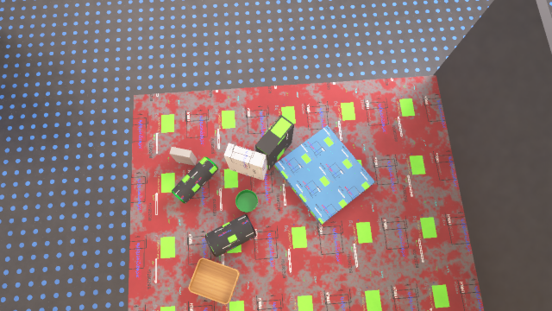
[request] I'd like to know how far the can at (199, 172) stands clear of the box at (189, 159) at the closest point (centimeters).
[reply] Approx. 1 centimetre
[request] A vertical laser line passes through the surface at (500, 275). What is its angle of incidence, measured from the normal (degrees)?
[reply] Approx. 90 deg
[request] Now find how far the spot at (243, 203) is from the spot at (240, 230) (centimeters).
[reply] Approx. 10 centimetres
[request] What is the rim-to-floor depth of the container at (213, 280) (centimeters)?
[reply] Approx. 3 centimetres
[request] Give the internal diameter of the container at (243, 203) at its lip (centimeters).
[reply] Approx. 6 centimetres
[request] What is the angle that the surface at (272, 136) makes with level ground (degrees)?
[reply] Approx. 0 deg
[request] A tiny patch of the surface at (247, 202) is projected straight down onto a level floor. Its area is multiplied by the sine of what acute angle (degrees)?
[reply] Approx. 90 deg
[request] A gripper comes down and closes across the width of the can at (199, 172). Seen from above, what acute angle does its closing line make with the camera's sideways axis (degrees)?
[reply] Approx. 40 deg
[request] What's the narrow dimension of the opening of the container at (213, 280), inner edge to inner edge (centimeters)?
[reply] Approx. 8 centimetres
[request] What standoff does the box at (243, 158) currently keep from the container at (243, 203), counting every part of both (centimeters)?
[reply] Approx. 4 centimetres
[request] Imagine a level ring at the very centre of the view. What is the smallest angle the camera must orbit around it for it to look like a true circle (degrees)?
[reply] Approx. 16 deg
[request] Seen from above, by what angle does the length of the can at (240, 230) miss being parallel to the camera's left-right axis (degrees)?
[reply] Approx. 27 deg
